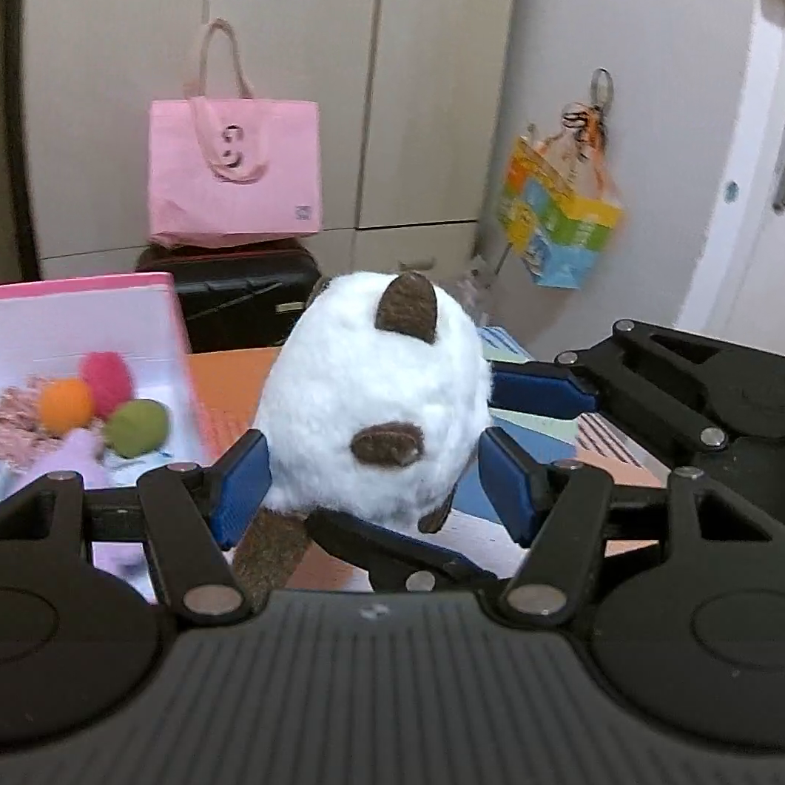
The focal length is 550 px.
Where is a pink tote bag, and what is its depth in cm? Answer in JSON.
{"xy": [235, 169], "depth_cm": 94.1}
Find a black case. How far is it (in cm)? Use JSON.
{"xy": [240, 291], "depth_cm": 94.2}
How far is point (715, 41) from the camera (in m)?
0.670
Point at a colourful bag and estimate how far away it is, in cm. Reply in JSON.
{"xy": [560, 216], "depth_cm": 93.8}
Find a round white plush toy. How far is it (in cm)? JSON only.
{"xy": [376, 397], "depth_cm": 13.9}
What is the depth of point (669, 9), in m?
0.742
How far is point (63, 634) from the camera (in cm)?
4.8
